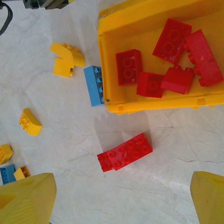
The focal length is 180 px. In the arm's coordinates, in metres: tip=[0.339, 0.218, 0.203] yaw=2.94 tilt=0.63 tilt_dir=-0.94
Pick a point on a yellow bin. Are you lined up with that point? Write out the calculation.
Yellow bin: pixel (173, 100)
Spot straight below the gripper: (185, 130)
Offset right in the image ≈ 0.002 m
Offset up in the image ≈ 0.042 m
Image right, in the arm's axes = (cos(yaw), sin(yaw)) = (cos(2.94), sin(2.94)) = (-0.980, 0.200)
Image up, in the arm's axes = (-sin(yaw), cos(yaw)) = (-0.200, -0.980)
Move = offset right × image right + offset up × image up = 0.002 × (-0.980, 0.200) + 0.042 × (-0.200, -0.980) = (-0.010, -0.041) m
New position = tip + move = (0.339, 0.218) + (-0.010, -0.041) = (0.329, 0.177) m
Distance to move = √((-0.010)² + (-0.041)²) = 0.042 m
Lined up (within 0.02 m)? 0.042 ≥ 0.02, so no
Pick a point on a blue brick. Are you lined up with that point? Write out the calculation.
Blue brick: pixel (94, 85)
Spot straight below the gripper: (185, 130)
Offset right in the image ≈ -0.131 m
Offset up in the image ≈ 0.068 m
Image right, in the arm's axes = (cos(yaw), sin(yaw)) = (cos(2.94), sin(2.94)) = (-0.980, 0.200)
Image up, in the arm's axes = (-sin(yaw), cos(yaw)) = (-0.200, -0.980)
Move = offset right × image right + offset up × image up = -0.131 × (-0.980, 0.200) + 0.068 × (-0.200, -0.980) = (0.115, -0.093) m
New position = tip + move = (0.339, 0.218) + (0.115, -0.093) = (0.454, 0.125) m
Distance to move = √(0.115² + (-0.093)²) = 0.148 m
Lined up (within 0.02 m)? 0.148 ≥ 0.02, so no
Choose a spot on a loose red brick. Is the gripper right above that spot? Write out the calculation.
Loose red brick: pixel (125, 152)
Spot straight below the gripper: (185, 130)
Offset right in the image ≈ -0.080 m
Offset up in the image ≈ -0.033 m
Image right, in the arm's axes = (cos(yaw), sin(yaw)) = (cos(2.94), sin(2.94)) = (-0.980, 0.200)
Image up, in the arm's axes = (-sin(yaw), cos(yaw)) = (-0.200, -0.980)
Move = offset right × image right + offset up × image up = -0.080 × (-0.980, 0.200) + (-0.033) × (-0.200, -0.980) = (0.085, 0.016) m
New position = tip + move = (0.339, 0.218) + (0.085, 0.016) = (0.424, 0.234) m
Distance to move = √(0.085² + 0.016²) = 0.086 m
Lined up (within 0.02 m)? 0.086 ≥ 0.02, so no
